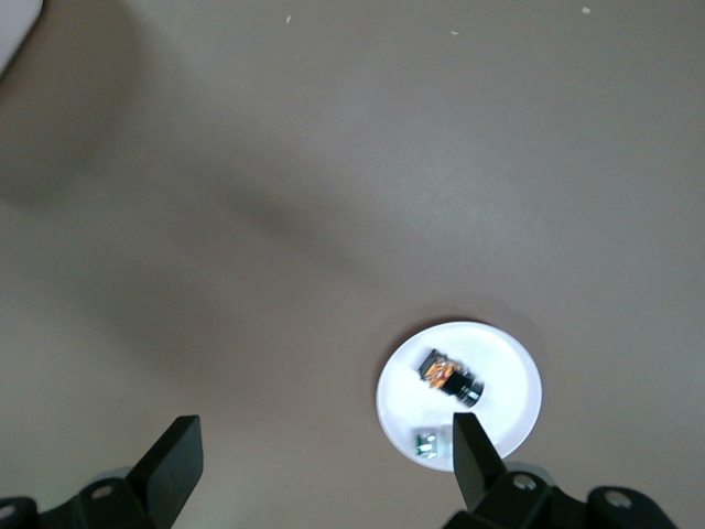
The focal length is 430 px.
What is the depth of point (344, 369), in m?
0.499
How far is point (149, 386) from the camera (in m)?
0.515
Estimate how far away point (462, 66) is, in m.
0.429
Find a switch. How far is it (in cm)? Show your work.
Location: (427, 445)
Opposite edges: (432, 428), (432, 457)
Size in pixels = 457 - 428 = 29 px
Real size: about 3.2 cm
Depth = focal length * real size / size in pixels = 430 * 3.2 / 29 = 47.4 cm
